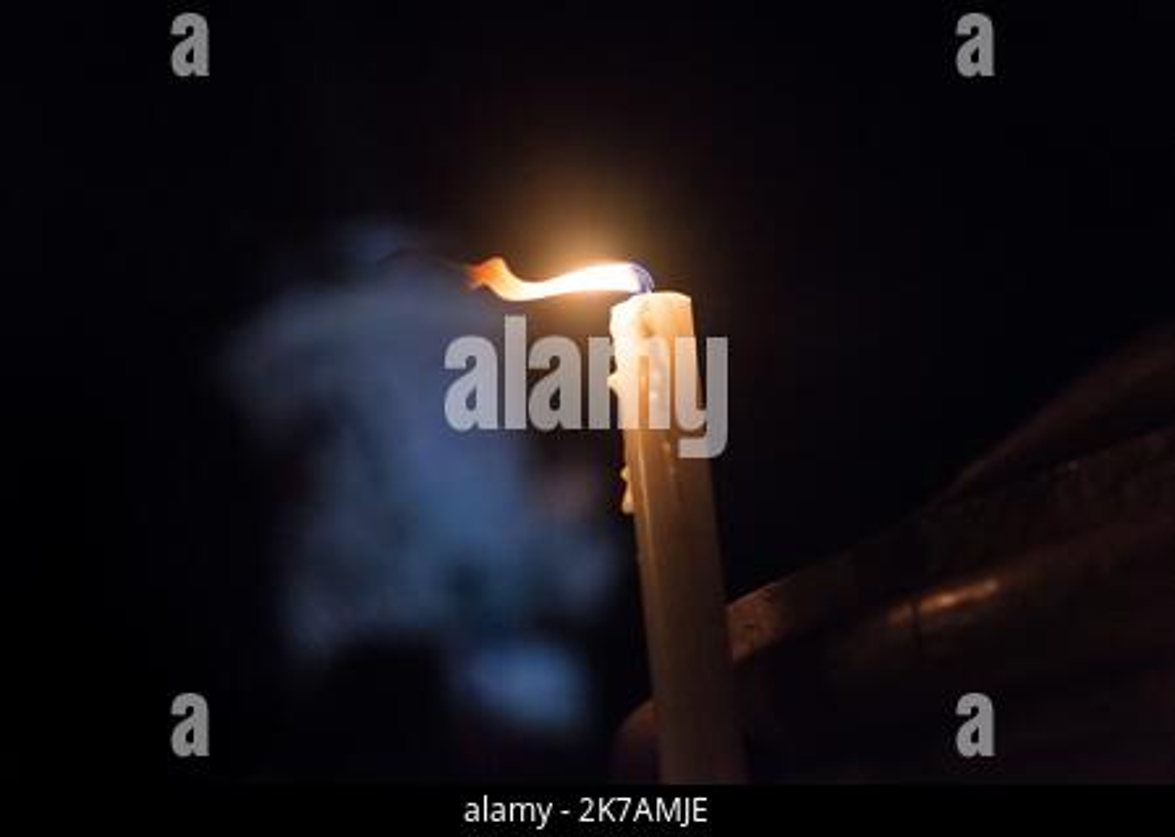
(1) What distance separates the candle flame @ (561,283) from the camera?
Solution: approx. 45.1 centimetres
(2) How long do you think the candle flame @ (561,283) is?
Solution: approx. 4.6 centimetres
